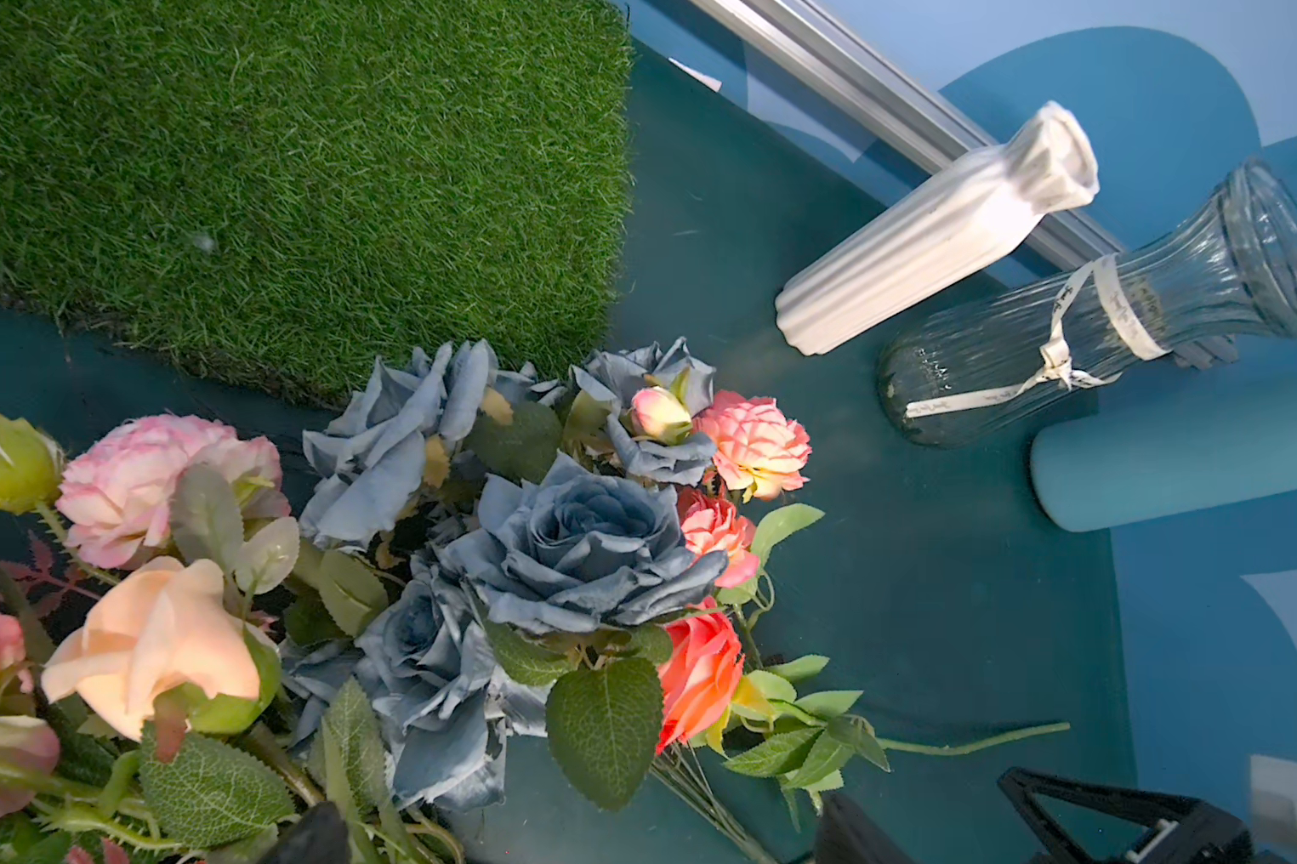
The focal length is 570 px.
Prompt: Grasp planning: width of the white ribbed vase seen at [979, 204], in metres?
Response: 0.055

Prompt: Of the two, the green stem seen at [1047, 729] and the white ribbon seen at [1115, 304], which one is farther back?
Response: green stem

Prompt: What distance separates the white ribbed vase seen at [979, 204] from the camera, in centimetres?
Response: 30.2

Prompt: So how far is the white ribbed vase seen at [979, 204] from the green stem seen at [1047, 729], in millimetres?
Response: 417

